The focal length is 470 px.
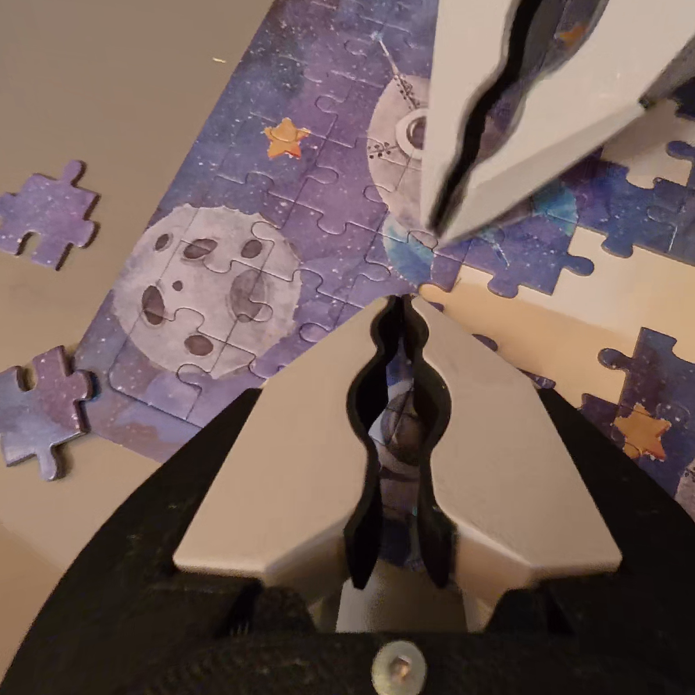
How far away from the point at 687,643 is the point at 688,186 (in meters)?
0.154

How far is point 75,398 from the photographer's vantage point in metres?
0.161

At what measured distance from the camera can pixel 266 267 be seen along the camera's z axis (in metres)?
0.165

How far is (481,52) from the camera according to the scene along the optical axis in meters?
0.116

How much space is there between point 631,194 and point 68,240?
0.644 ft

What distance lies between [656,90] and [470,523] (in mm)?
104

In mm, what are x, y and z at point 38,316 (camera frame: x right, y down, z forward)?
(-102, -11, 174)

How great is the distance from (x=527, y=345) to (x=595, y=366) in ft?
0.073

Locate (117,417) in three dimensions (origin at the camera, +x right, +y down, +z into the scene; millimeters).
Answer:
(-72, 22, 161)

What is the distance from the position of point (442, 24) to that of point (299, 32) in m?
0.088

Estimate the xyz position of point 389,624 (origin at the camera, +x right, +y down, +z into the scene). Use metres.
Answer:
(0.013, 0.079, 0.133)

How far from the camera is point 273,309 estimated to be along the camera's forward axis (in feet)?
0.530

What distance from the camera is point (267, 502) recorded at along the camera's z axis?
75 millimetres

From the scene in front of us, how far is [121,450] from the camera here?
0.158m

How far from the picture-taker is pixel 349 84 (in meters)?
0.178

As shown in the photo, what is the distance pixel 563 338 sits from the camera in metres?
0.143

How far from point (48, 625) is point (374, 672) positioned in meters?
0.041

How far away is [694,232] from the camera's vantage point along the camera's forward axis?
0.472ft
